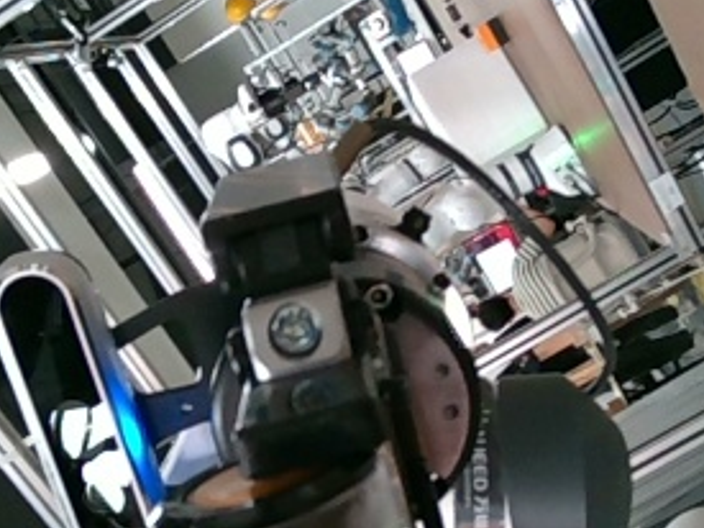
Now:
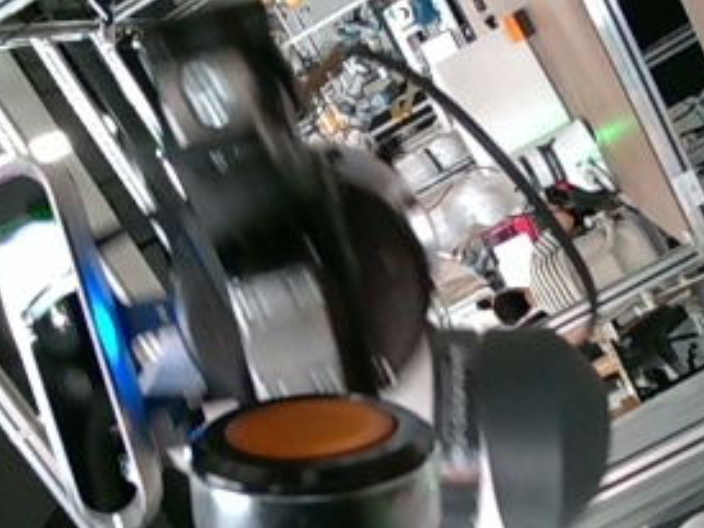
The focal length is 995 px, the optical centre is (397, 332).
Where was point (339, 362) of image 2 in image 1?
moved
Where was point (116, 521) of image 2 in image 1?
moved
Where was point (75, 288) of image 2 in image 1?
moved
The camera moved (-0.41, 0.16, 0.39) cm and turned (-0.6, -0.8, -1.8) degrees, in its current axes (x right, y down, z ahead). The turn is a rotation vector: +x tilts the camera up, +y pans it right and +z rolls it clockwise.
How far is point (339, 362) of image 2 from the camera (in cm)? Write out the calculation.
In image 1: it moved, so can't triangulate
Depth by eye ≈ 25.8 cm
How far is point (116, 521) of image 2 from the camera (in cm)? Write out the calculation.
In image 1: it moved, so can't triangulate
Depth by eye ≈ 27.9 cm
